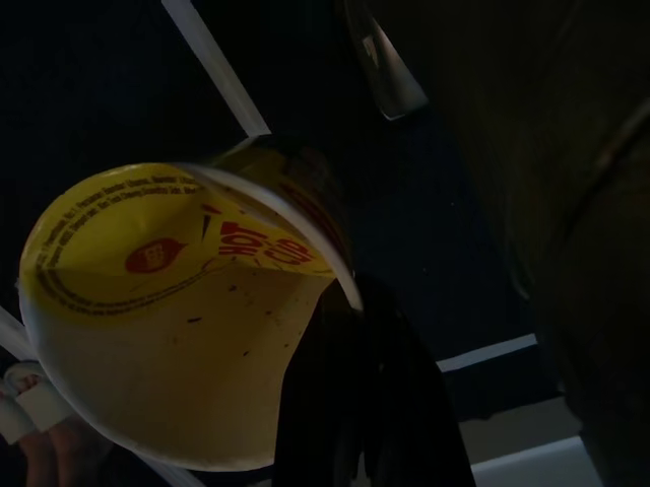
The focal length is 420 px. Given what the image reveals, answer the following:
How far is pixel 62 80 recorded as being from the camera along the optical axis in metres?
0.500

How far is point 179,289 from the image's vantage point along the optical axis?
139 mm

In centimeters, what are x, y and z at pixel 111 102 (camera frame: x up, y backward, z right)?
(17.3, -51.0, -26.9)

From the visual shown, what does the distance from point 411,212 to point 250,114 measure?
0.242 m

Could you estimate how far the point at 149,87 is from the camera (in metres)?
0.505

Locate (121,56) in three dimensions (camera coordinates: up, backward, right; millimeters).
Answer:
(220, -488, -245)

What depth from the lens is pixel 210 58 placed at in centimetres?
48.6

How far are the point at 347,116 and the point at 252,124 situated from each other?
0.119 meters

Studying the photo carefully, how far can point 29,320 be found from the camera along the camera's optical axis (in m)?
0.090

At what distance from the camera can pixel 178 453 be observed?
0.320ft

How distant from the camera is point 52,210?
8.8 centimetres

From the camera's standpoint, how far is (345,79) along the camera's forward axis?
48.4cm

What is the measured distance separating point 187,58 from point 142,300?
449 millimetres

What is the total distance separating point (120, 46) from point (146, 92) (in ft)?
0.184

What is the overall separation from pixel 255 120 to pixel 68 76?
0.751ft

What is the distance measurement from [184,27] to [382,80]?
236mm

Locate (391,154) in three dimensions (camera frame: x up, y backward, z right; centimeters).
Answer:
(10.9, -51.9, 7.9)

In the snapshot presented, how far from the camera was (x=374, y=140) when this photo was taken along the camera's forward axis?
1.684 feet
